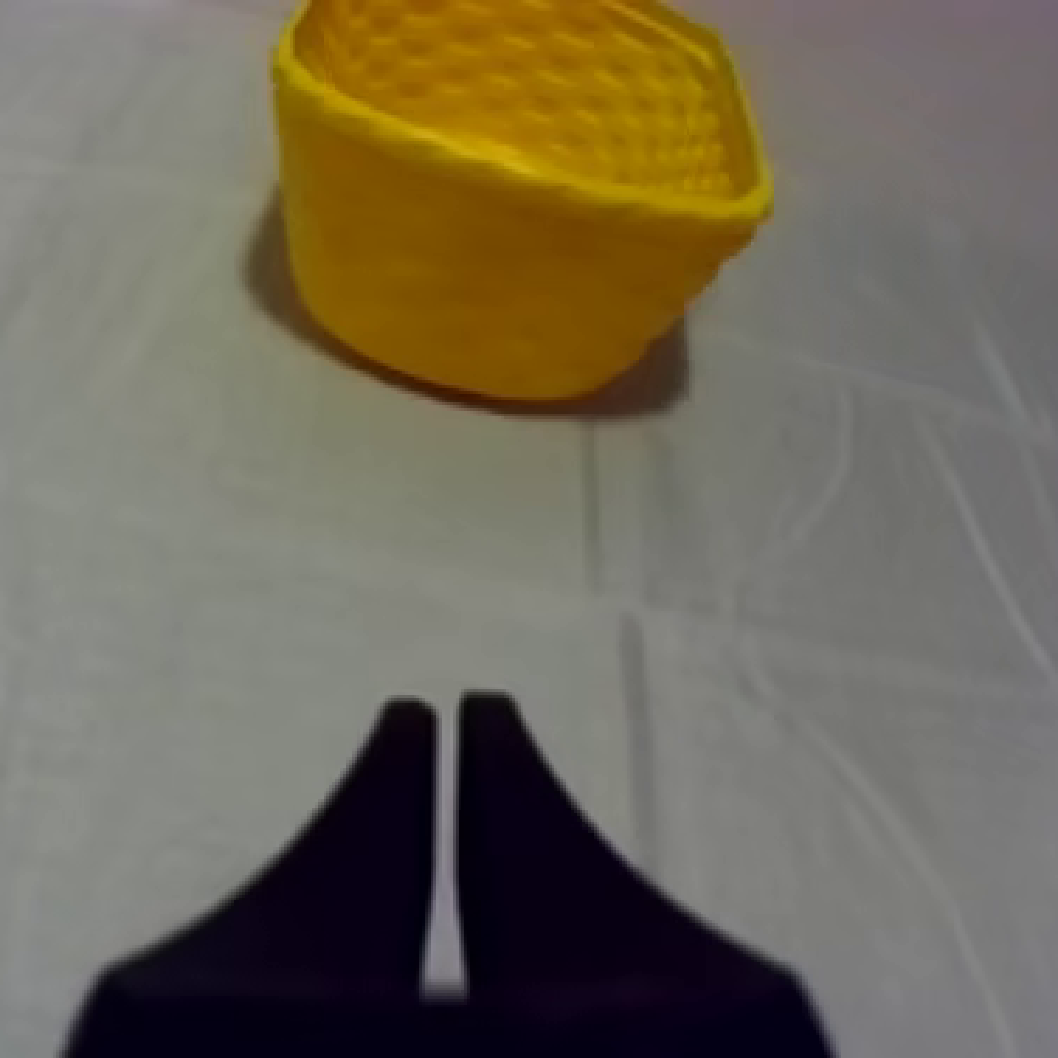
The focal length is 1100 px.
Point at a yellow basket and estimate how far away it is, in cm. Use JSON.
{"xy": [527, 189], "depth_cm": 31.7}
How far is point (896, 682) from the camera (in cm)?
37.3
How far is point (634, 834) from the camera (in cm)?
30.4
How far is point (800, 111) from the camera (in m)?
0.618
